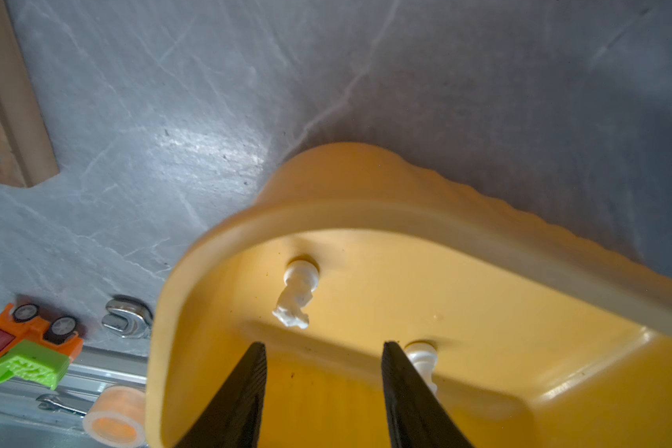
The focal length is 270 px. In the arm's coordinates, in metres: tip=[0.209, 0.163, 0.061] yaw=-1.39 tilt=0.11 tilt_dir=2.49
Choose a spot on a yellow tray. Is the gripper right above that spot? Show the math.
Yellow tray: pixel (556, 327)
Where the gripper would land: (328, 261)
Offset right in the picture ~ 0.128 m
Offset up in the picture ~ -0.040 m
Picture right, in the arm's axes = (cos(yaw), sin(yaw)) = (cos(-1.39), sin(-1.39)) = (0.180, -0.984)
Picture up, in the arm's axes = (-sin(yaw), cos(yaw)) = (0.984, 0.180)
Move = offset right * picture right + offset up * picture up = 0.128 * (0.180, -0.984) + (-0.040) * (0.984, 0.180) = (-0.016, -0.133) m
Goal = tip + move = (0.209, 0.163) + (-0.016, -0.133) = (0.193, 0.030) m
Length of the move = sqrt((-0.016)**2 + (-0.133)**2) = 0.134 m
Lined up (within 0.02 m)? 0.134 >= 0.02, so no
